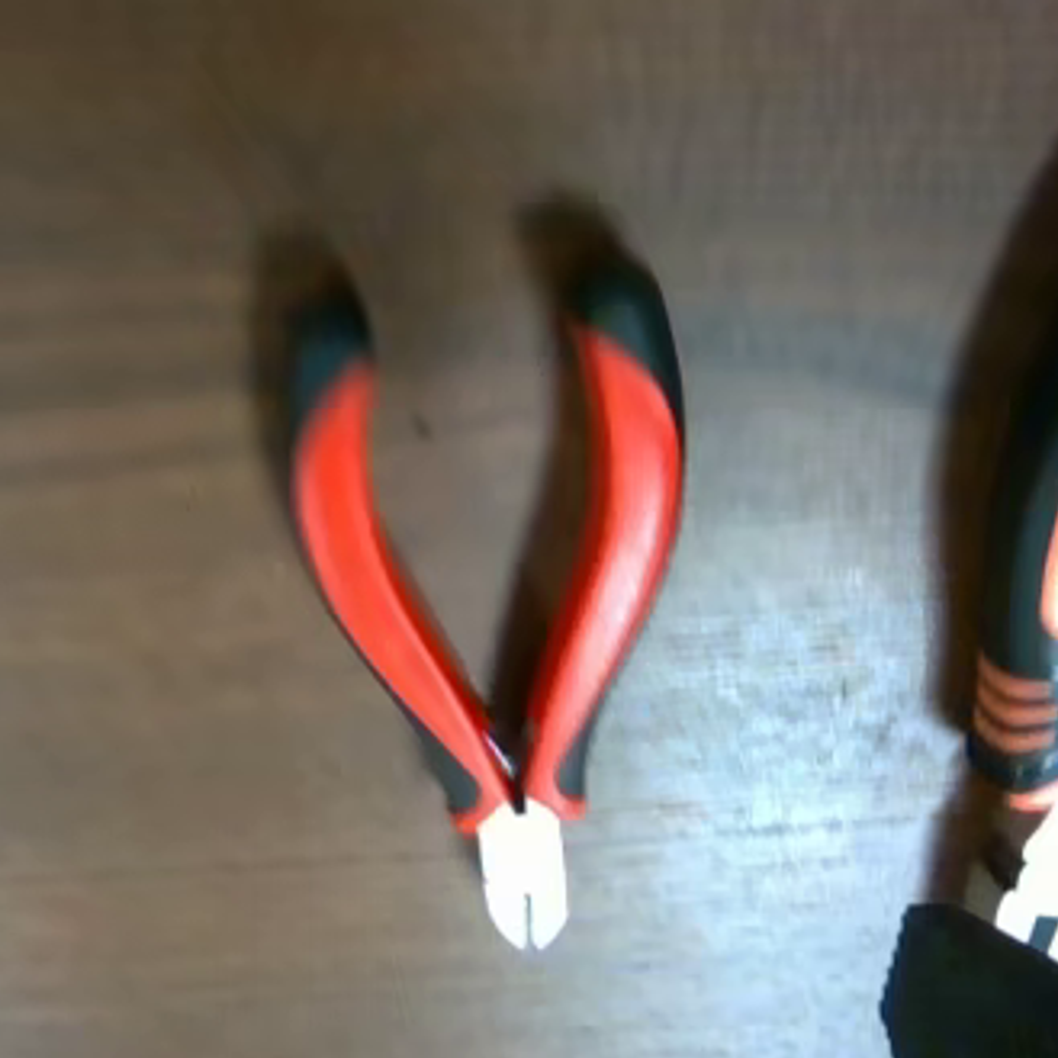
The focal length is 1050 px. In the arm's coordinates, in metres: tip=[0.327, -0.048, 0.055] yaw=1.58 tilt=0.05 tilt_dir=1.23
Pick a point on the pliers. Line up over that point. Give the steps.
Pliers: at (503, 757)
Going straight down, the gripper lands at: (366, 657)
Offset right in the image ≈ 0.021 m
Offset up in the image ≈ -0.020 m
Image right, in the arm's axes = (cos(yaw), sin(yaw)) = (cos(1.58), sin(1.58)) = (-0.009, 1.000)
Image up, in the arm's axes = (-sin(yaw), cos(yaw)) = (-1.000, -0.009)
Move = offset right * image right + offset up * image up = 0.021 * (-0.009, 1.000) + (-0.020) * (-1.000, -0.009) = (0.020, 0.021) m
Target = tip + move = (0.327, -0.048) + (0.020, 0.021) = (0.347, -0.027) m
Distance to move = sqrt(0.020^2 + 0.021^2) = 0.029 m
Already lined up (within 0.02 m)? 0.029 >= 0.02, so no
